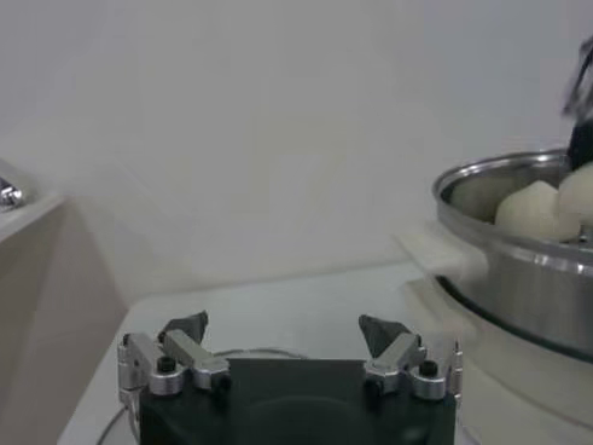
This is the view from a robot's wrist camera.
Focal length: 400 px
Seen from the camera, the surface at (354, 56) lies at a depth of 57.8 cm.
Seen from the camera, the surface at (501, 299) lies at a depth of 28.7 cm.
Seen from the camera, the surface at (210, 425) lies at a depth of 12.5 cm.
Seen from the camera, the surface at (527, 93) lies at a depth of 61.1 cm.
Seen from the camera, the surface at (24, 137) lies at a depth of 57.9 cm.
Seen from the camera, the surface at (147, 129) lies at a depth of 59.1 cm.
